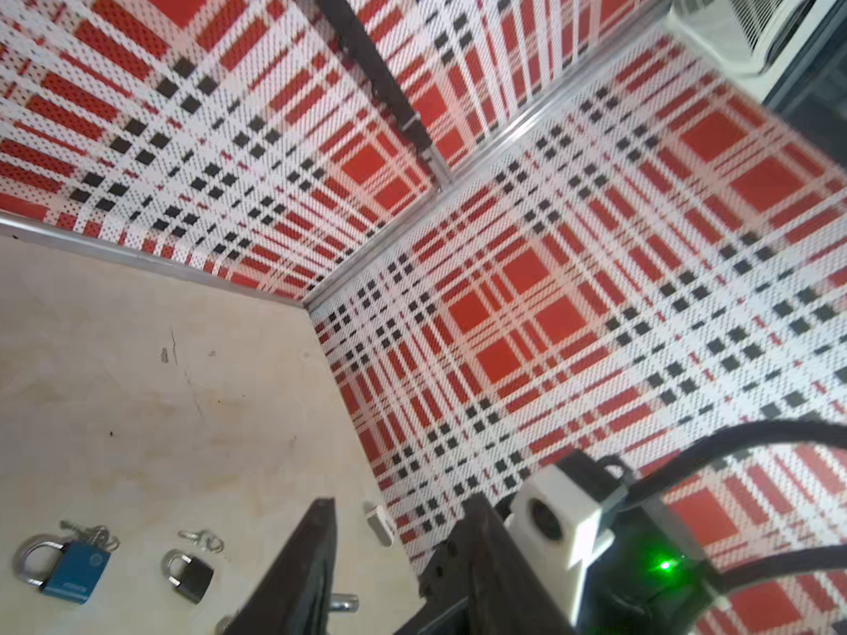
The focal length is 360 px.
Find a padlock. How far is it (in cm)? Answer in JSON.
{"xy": [196, 576], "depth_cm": 38.3}
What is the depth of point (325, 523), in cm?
8.2
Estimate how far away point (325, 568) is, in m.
0.083
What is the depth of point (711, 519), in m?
0.561
